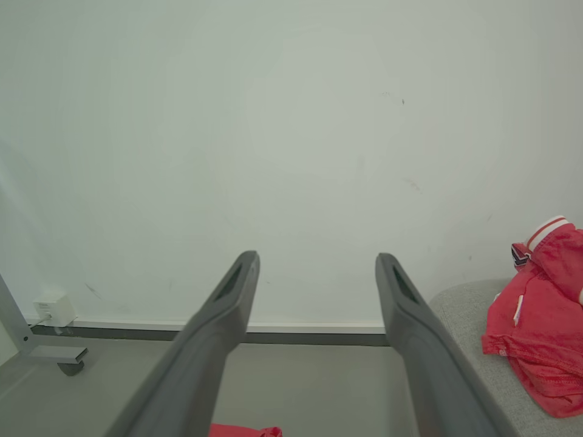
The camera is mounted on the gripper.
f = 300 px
Along the viewing direction, how far away is pixel (x=570, y=203), in inches? 21.2 inches
Depth estimate for pixel (x=245, y=16), please. Measure in inches. 22.7 inches
How far off is pixel (x=187, y=281) from whoever took this picture, in inches? 32.2 inches
Report the depth value at pixel (x=85, y=127). Measure in inches. 28.7 inches
In this image, which is closer: pixel (x=393, y=216) or pixel (x=270, y=292)? Pixel (x=393, y=216)
From where this photo was taken, how far away is pixel (x=52, y=86), in inches? 28.0 inches
